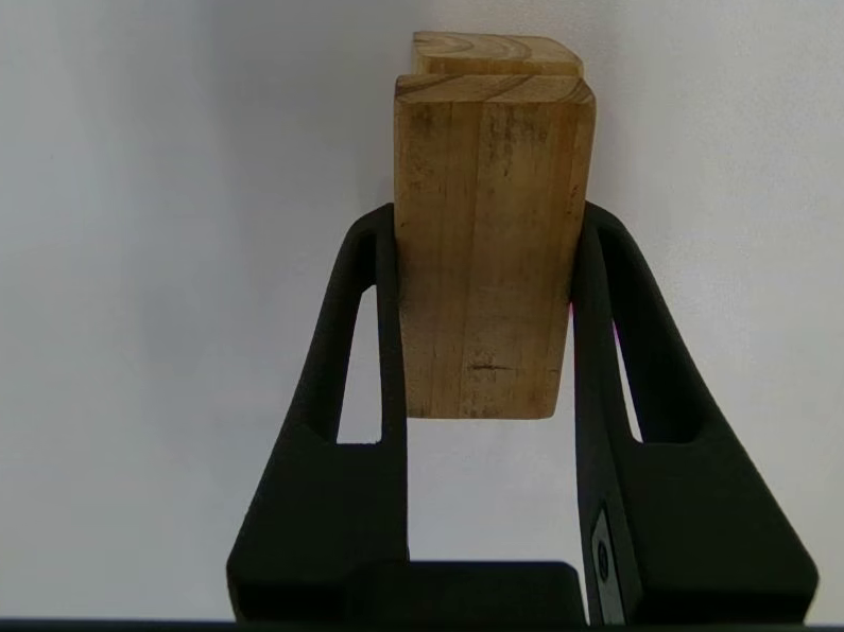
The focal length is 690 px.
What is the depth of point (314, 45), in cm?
16.7
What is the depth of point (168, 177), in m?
0.18
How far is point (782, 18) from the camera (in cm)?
17.1
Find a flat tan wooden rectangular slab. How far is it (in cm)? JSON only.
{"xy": [487, 243], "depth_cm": 12.2}
